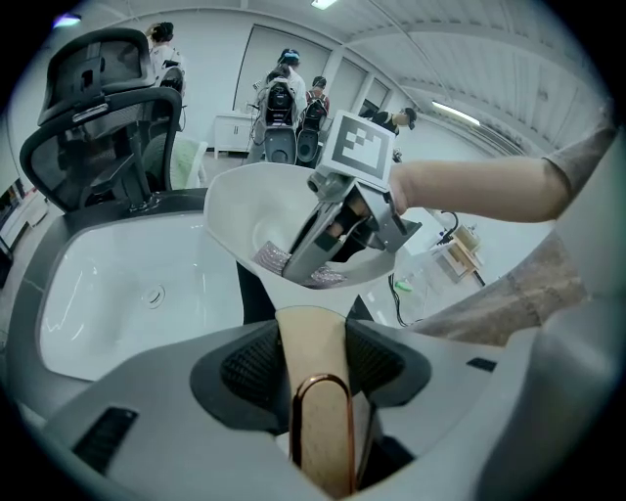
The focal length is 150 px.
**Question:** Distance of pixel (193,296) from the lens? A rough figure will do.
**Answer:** ~0.17 metres

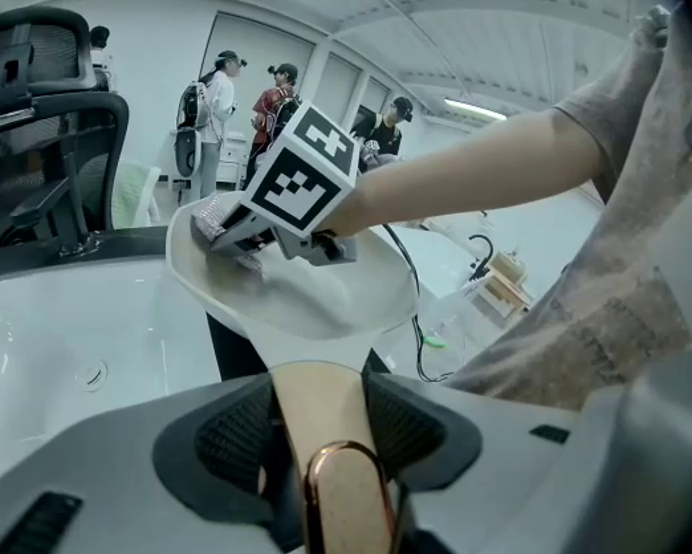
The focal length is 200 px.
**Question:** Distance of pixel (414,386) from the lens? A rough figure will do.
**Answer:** ~0.07 metres

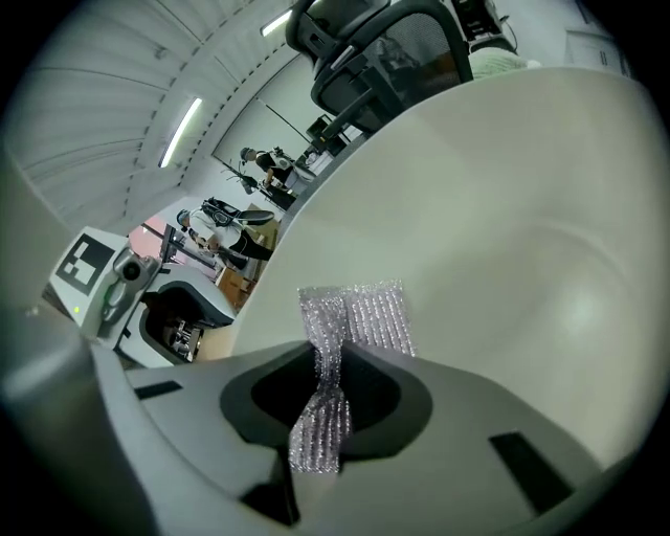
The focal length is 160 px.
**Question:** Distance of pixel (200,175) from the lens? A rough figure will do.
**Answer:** ~2.87 metres

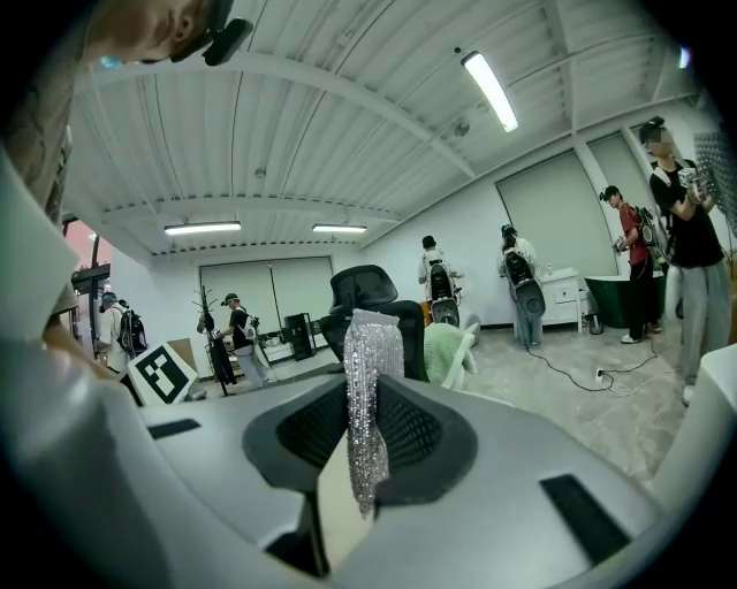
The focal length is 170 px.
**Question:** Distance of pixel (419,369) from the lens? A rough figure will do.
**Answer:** ~0.74 metres

